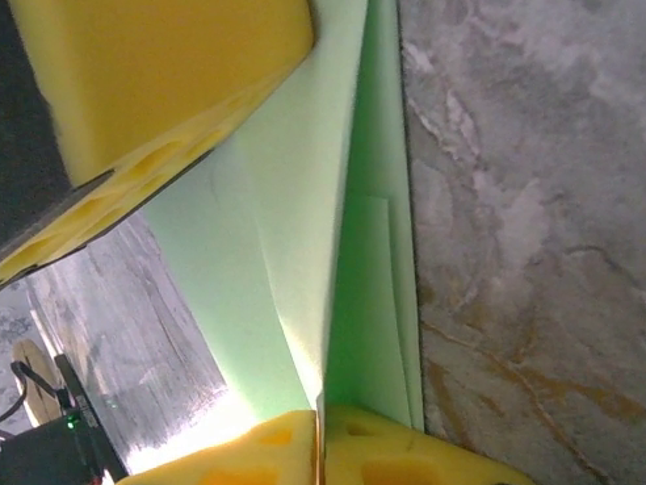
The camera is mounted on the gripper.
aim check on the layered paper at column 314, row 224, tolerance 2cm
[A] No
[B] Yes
A

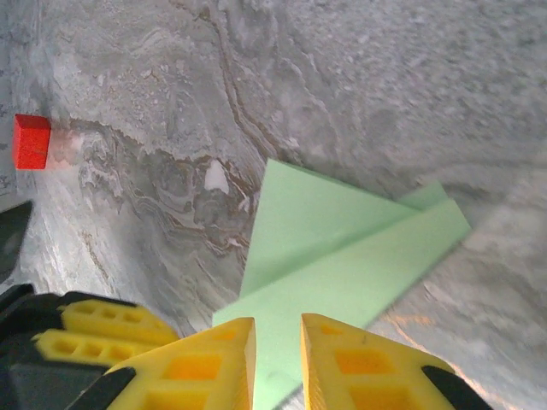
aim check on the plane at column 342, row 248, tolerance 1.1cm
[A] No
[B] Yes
A

